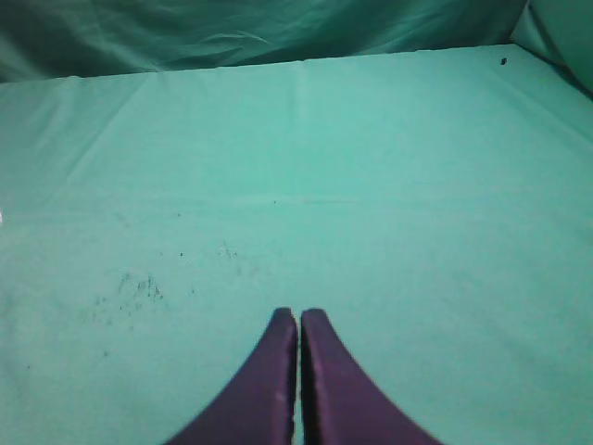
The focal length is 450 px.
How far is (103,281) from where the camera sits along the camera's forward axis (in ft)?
1.125

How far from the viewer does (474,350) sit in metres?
0.263

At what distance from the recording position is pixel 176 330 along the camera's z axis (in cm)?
29.8

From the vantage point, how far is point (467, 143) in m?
0.440

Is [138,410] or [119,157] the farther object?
[119,157]

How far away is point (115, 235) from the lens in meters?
0.387

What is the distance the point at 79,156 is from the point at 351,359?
49.4 cm

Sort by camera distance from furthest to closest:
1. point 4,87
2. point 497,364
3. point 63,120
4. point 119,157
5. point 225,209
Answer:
point 4,87
point 63,120
point 119,157
point 225,209
point 497,364

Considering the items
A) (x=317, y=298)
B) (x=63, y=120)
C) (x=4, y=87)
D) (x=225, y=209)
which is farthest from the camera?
(x=4, y=87)

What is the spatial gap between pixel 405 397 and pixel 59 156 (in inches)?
17.61

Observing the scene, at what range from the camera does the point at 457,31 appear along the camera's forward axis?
2.150 ft

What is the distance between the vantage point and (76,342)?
300 mm

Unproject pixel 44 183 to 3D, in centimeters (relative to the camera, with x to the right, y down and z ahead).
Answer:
(-25.8, -2.4, 46.6)

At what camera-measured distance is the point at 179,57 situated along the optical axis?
0.723m

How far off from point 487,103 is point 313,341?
0.472 meters

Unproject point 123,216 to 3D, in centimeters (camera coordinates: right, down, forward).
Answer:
(-15.6, 0.9, 40.6)

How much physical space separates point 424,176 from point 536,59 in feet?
0.971

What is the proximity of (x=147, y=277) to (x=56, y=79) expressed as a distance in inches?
20.70

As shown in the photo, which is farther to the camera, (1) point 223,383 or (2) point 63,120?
(2) point 63,120

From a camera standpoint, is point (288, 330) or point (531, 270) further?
point (531, 270)

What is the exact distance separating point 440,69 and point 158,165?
369 millimetres

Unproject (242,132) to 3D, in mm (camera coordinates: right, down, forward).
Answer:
(-63, -84, 511)

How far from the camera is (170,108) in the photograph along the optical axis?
1.914 ft
